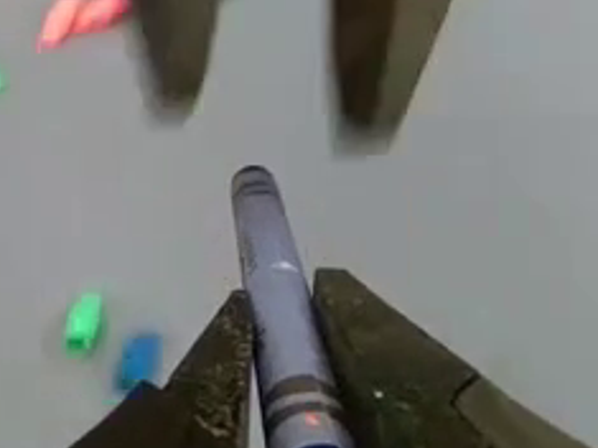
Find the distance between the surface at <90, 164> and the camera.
About 325 millimetres.
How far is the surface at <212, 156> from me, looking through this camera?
Its depth is about 330 millimetres.
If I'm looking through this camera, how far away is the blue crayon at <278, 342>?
I'd estimate 91 millimetres.
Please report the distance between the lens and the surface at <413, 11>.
Around 126 millimetres.
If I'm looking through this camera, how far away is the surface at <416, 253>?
311 millimetres or so.
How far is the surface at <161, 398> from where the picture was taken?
Roughly 71 millimetres from the viewpoint.
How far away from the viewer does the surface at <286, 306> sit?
The depth is 97 millimetres.
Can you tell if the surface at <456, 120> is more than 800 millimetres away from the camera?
no
